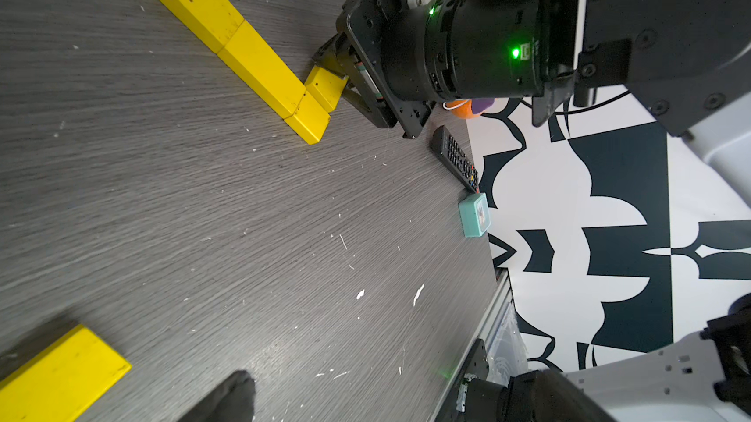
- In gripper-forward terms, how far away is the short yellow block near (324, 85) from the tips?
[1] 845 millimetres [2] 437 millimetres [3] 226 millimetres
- [3]
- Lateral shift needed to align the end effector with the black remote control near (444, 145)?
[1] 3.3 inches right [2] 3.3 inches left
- [1]
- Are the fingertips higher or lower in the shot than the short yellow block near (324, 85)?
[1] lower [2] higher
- [1]
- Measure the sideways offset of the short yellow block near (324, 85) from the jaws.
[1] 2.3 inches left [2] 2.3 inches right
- [1]
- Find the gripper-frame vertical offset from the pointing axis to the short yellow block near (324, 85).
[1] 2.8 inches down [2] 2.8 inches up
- [2]
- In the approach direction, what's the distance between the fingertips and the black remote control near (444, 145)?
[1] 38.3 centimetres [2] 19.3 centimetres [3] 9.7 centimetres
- [1]
